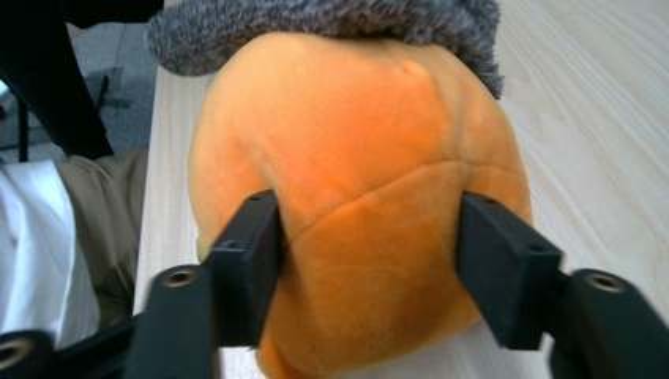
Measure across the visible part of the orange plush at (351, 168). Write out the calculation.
True size ≈ 9.8 cm
Edges: (317, 37), (400, 356)
Size in the image = sqrt((400 - 317)^2 + (356 - 37)^2) = 330 px
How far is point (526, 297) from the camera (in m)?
0.07
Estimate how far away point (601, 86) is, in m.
0.23
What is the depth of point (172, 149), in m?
0.21
